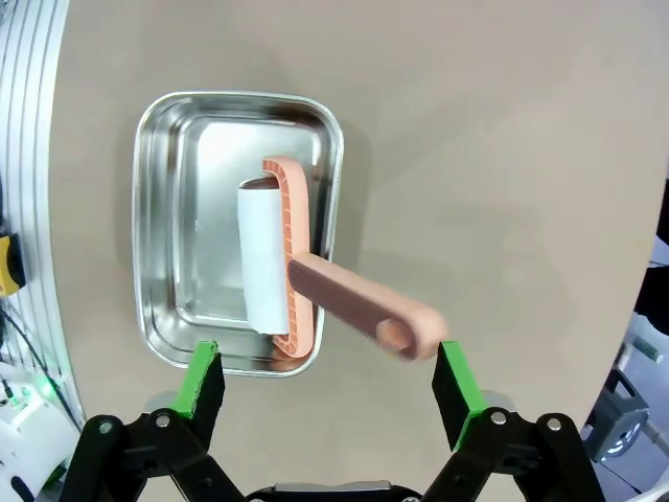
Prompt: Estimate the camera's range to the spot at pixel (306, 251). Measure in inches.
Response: The depth is 8.8in.

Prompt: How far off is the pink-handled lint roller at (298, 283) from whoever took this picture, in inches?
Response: About 8.4in from the camera.

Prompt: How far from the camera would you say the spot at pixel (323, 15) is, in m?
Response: It's 0.237m away.

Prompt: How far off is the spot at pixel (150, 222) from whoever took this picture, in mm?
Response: 231mm or so.

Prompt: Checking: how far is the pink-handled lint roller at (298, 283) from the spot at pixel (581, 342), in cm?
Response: Looks like 30.8cm.

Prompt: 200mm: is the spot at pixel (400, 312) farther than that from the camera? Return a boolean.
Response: false

